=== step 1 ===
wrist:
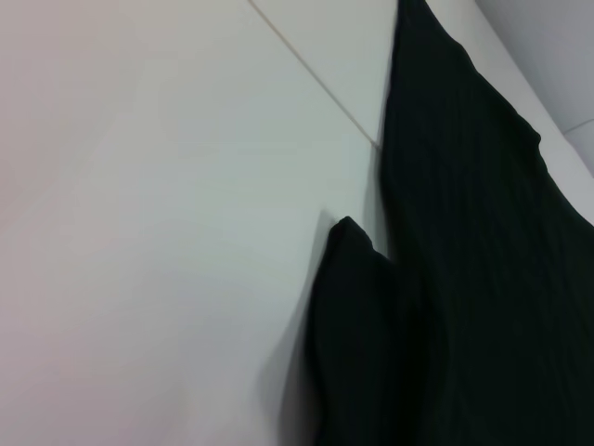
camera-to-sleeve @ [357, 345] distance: 10.3 inches
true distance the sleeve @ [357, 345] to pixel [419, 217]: 5.3 inches
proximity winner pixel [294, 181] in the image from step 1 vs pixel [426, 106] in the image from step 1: pixel [294, 181] in the image from step 1
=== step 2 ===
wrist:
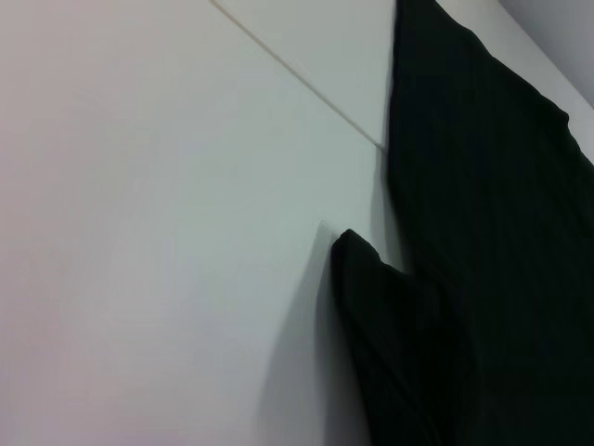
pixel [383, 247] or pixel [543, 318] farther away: pixel [543, 318]
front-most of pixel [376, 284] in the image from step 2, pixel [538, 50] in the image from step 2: pixel [376, 284] in the image from step 2
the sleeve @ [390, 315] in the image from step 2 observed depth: 10.4 inches
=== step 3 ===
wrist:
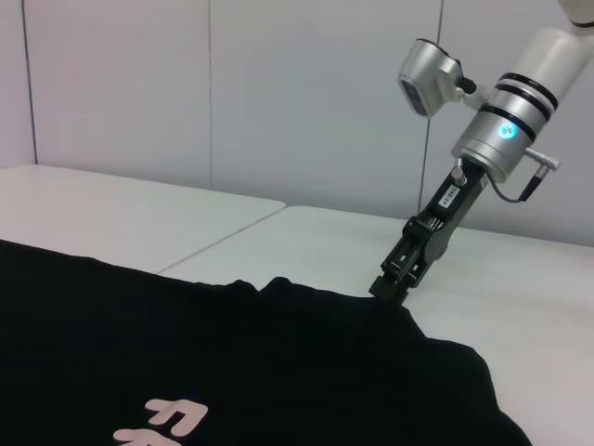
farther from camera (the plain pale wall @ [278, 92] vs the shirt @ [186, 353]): the plain pale wall
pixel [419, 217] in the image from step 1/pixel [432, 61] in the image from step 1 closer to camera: pixel [419, 217] in the image from step 1
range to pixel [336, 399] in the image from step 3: 15.6 inches
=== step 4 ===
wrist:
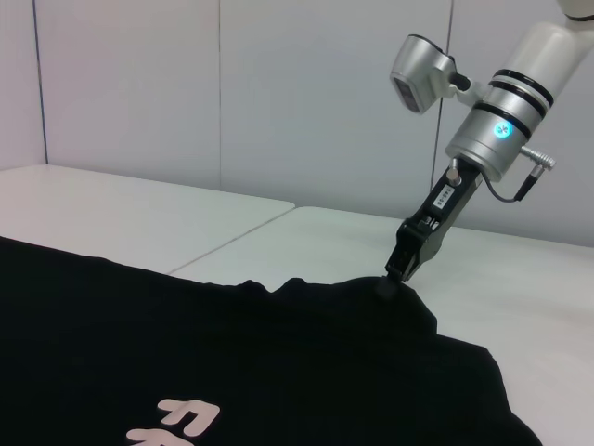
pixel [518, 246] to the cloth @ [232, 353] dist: 18.5 inches
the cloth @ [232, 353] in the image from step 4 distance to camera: 17.8 inches
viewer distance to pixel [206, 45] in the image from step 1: 10.6 inches
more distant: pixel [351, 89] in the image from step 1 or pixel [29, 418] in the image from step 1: pixel [351, 89] in the image from step 1
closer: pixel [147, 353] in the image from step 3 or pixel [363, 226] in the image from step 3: pixel [147, 353] in the image from step 3
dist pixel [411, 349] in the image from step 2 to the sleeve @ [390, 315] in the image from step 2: 0.7 inches
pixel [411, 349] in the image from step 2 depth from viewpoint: 10.2 inches
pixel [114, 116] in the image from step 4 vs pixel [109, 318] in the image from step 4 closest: pixel [109, 318] in the image from step 4
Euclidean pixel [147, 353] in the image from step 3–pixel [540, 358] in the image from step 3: 12.6 inches
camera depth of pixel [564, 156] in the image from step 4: 30.5 inches
